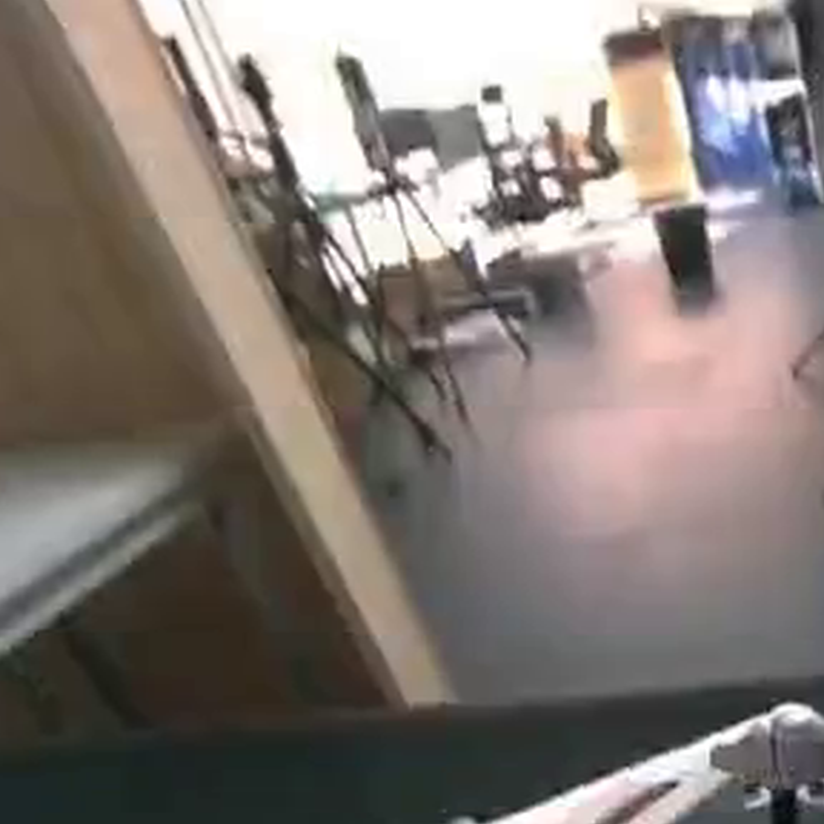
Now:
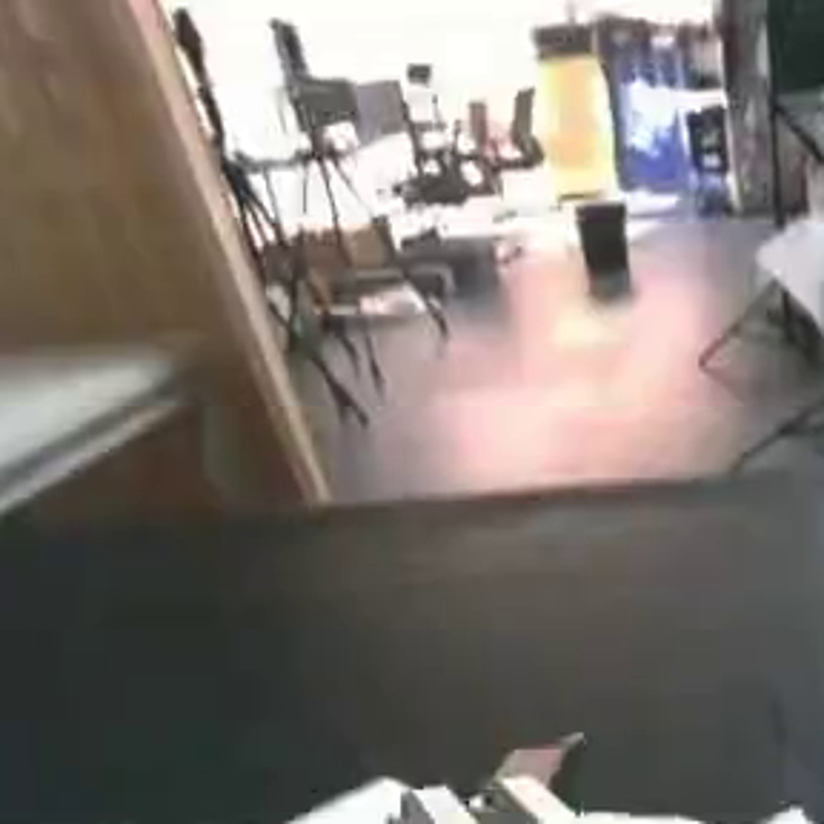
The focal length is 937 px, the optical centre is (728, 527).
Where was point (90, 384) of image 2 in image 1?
[86, 500]
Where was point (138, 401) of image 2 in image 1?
[138, 518]
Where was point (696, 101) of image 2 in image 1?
[773, 92]
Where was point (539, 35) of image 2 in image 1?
[608, 43]
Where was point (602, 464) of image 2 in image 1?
[694, 494]
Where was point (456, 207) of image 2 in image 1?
[537, 224]
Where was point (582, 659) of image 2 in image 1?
out of view
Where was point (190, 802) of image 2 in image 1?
out of view
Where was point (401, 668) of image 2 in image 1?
out of view
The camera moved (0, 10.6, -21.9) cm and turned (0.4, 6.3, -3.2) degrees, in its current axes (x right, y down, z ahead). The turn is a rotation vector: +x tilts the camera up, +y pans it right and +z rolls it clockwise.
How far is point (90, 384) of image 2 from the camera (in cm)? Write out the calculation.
Match in image 1: (86, 500)
Lens distortion: too large to triangulate
Depth by eye ~ 106.9 cm
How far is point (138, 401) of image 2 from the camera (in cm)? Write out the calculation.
Match in image 1: (138, 518)
Lens distortion: small
Corrected for the turn = (138, 518) rotated by (-0.4, -6.3, 3.2) degrees = (-16, 485)
Parallax in x = -16 - 138 = -154 px
Pixels from centre = -16 - 728 = -744 px
Depth = (focal length * move right - pixels from centre * move ahead) / parallax = (937 * 0 - (-744) * (-21.9)) / (-154) = (0 - 16293.6) / (-154) = -16293.6 / (-154) = 105.8 cm
